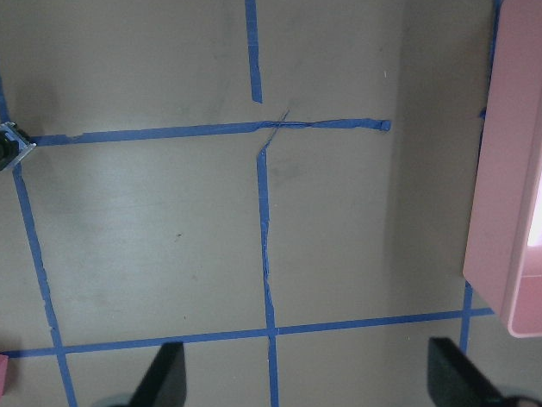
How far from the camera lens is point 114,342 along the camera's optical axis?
461mm

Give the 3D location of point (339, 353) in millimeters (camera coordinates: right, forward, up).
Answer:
(84, 488, -184)

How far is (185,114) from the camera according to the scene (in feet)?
1.293

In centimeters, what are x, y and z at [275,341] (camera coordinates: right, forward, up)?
(0.5, 47.6, -16.5)

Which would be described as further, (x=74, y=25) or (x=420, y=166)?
(x=420, y=166)

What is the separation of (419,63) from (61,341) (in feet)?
1.609

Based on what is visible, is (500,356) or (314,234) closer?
(314,234)

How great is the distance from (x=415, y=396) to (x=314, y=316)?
0.185 meters

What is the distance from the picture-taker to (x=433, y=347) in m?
0.139

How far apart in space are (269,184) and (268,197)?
0.044ft

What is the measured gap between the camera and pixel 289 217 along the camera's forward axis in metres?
0.433

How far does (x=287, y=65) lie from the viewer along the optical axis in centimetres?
38.8

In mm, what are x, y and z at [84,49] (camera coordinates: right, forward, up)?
(-173, 371, 143)

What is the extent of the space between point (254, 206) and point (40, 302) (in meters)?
0.258

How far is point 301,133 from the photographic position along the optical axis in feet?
1.338

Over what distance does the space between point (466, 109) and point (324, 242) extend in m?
0.204

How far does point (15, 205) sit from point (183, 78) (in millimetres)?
215

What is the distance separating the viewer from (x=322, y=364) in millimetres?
490

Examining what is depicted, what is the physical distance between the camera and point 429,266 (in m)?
0.463

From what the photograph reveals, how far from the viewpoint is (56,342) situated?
0.455 metres

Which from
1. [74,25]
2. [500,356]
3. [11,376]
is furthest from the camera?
[500,356]

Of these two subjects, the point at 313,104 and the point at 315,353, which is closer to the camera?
the point at 313,104

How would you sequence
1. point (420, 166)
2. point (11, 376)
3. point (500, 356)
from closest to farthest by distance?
point (420, 166) < point (11, 376) < point (500, 356)
